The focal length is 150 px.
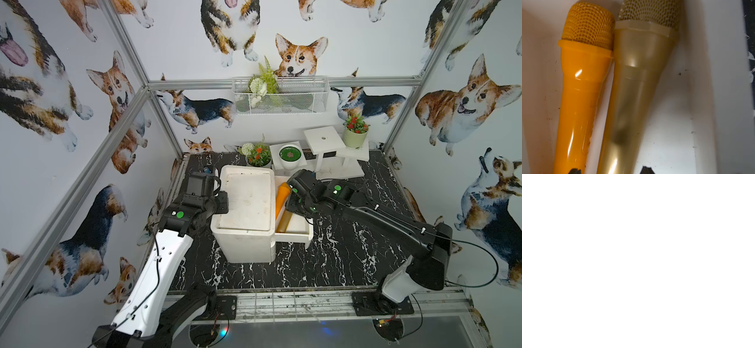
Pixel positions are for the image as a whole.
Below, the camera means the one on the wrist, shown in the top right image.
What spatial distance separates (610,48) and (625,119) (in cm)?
5.4

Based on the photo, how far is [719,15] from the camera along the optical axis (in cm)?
7.4

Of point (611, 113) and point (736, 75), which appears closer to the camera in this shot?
point (736, 75)

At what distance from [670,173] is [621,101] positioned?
96mm

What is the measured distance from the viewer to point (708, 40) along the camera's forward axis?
74 millimetres

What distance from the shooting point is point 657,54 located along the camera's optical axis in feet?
0.350

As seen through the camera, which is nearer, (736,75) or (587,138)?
(736,75)

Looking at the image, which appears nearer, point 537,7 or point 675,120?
point 537,7

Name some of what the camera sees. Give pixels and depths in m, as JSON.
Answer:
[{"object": "open white drawer", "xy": [725, 95], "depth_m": 0.073}]

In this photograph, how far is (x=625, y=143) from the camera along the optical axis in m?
0.112

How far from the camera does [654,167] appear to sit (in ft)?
0.506

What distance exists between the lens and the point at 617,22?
4.27 inches

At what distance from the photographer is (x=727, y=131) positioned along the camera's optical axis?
0.238ft

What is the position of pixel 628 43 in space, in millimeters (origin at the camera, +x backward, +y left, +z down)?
(-104, 8, -29)

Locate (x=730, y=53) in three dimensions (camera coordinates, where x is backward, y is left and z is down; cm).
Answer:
(-7.3, -3.9, -1.4)

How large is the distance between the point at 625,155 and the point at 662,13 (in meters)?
0.100

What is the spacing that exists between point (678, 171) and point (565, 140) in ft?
0.374

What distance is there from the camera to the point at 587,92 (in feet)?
0.385
